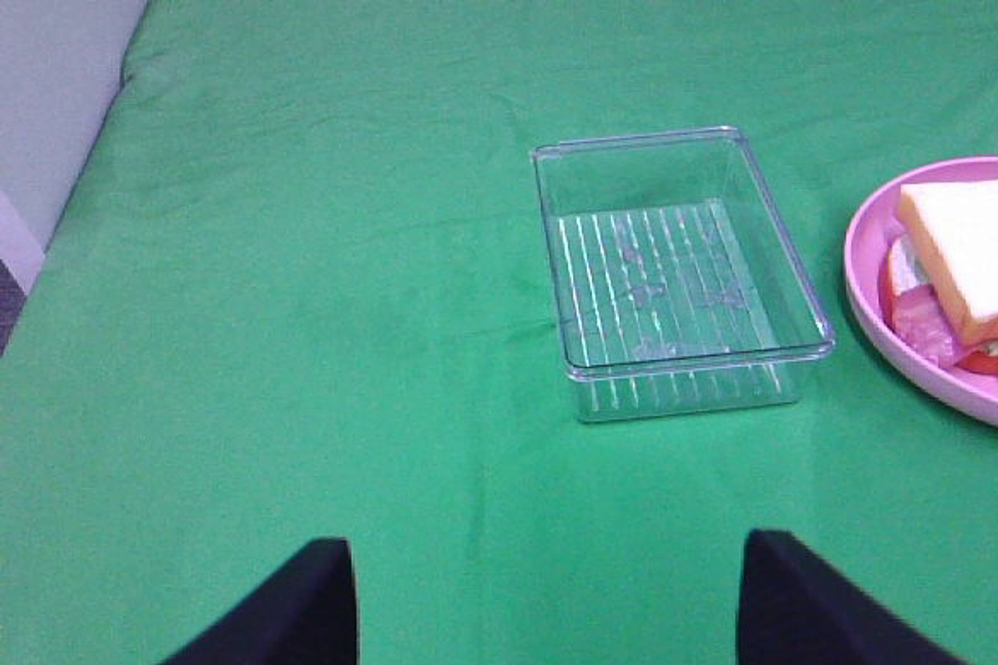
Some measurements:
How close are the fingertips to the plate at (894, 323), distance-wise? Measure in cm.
The Euclidean distance from the gripper fingertips to the plate at (894, 323) is 39.4 cm.
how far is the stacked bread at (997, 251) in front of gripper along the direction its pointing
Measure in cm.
Measured along the approach axis, the fingertips are short of the stacked bread at (997, 251) by 32.7 cm.
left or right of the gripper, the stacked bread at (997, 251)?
The stacked bread at (997, 251) lies to the gripper's right.
